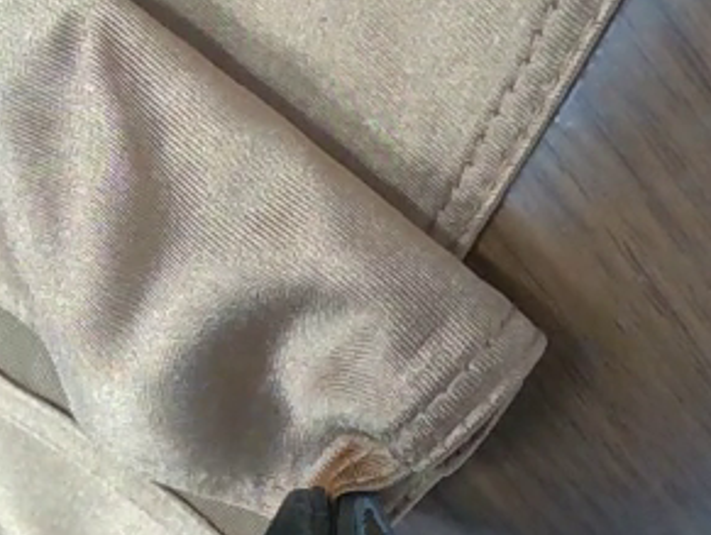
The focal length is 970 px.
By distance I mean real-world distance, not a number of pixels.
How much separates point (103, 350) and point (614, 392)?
0.246 feet

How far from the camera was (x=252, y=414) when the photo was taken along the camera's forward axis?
145 mm

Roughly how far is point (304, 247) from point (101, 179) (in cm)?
3.1

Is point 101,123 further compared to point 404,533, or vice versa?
point 404,533

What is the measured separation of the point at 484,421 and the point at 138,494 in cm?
7.7

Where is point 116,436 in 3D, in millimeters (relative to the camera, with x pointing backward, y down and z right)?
(-150, 27, -38)

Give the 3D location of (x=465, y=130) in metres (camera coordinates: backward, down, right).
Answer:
(-0.122, -0.017, 0.014)

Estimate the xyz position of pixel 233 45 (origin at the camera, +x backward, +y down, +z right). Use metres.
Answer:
(-0.131, -0.029, -0.016)

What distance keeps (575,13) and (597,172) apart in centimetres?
1.8

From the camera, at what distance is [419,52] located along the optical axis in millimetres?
120

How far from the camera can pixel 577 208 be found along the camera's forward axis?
0.12 m

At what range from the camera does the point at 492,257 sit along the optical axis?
0.13m

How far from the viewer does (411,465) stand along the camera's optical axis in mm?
138

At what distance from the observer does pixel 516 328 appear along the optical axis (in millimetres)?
125

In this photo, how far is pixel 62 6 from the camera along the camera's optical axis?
0.13m

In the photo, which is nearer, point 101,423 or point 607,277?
point 607,277

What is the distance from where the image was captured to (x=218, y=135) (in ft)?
0.42

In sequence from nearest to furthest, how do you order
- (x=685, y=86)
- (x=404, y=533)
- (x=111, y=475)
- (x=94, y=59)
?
(x=685, y=86) → (x=94, y=59) → (x=404, y=533) → (x=111, y=475)

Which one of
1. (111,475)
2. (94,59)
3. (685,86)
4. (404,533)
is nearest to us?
(685,86)

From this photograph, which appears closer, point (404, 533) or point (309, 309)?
point (309, 309)

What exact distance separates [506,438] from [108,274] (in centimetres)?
6.3

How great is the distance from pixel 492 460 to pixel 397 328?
2.8 centimetres

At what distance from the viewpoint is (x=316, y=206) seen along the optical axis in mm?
127
